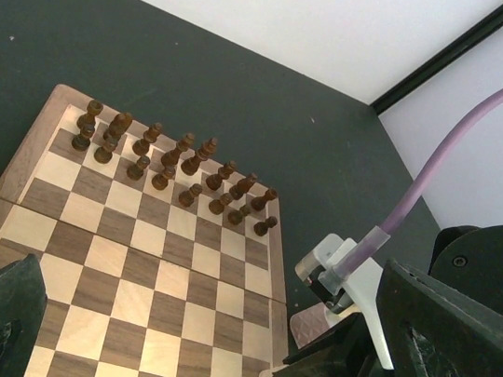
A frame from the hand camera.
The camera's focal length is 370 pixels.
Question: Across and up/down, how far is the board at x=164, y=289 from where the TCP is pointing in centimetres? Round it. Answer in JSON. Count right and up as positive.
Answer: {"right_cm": -4, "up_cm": -16}

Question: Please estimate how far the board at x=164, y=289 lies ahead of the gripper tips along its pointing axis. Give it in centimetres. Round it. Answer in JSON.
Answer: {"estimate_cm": 15}

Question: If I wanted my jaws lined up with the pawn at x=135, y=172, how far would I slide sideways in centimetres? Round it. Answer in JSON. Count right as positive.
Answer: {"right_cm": -7}

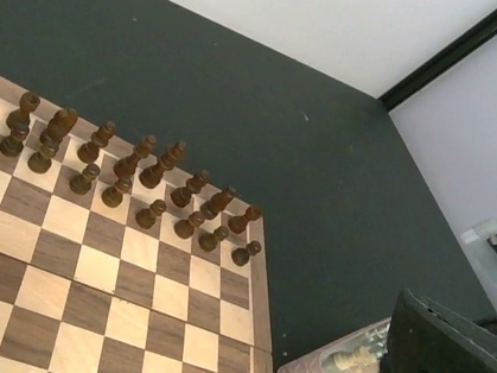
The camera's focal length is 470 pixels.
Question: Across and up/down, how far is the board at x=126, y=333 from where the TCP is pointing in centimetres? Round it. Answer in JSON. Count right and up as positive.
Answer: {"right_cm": -4, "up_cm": -17}

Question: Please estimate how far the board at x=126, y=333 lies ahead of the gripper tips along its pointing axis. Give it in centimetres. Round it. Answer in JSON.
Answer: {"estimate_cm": 16}

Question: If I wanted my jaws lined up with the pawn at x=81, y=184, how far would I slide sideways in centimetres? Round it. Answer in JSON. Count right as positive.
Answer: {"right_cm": -8}

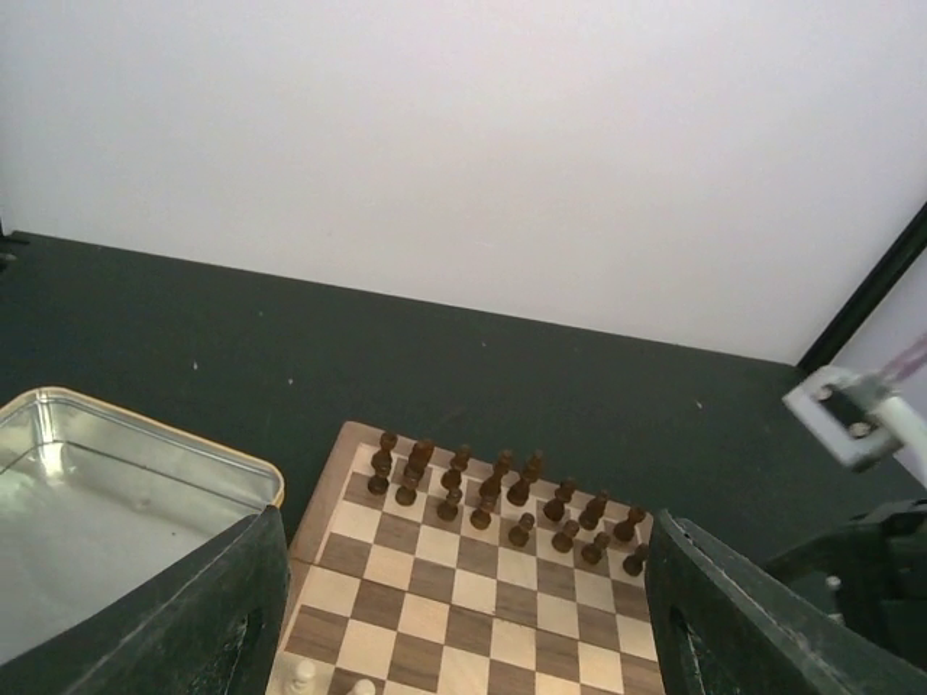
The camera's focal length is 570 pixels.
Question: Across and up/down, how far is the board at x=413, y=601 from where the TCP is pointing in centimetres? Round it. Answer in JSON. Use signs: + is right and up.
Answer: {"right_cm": -4, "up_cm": -24}

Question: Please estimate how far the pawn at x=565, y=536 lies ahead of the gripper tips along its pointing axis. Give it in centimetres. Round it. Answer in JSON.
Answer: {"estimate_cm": 26}

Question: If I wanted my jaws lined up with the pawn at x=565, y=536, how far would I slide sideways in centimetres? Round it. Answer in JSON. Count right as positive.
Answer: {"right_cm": 7}

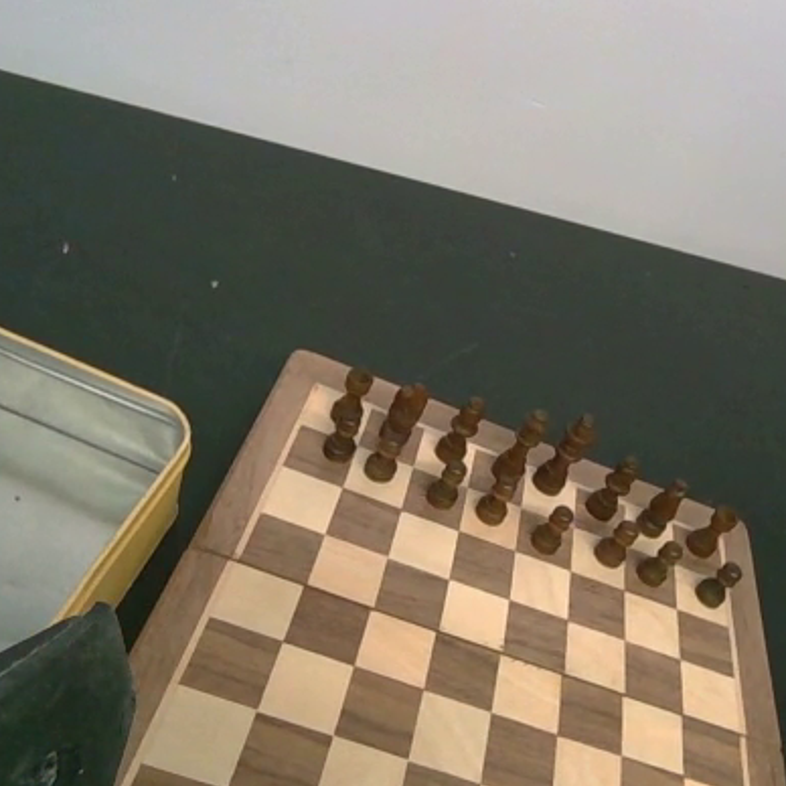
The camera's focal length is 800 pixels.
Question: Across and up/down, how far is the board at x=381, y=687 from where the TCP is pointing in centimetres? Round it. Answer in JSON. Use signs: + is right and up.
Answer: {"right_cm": -5, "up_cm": -18}

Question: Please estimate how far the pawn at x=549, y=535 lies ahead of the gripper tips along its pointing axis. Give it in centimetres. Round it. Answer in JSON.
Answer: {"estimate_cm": 26}

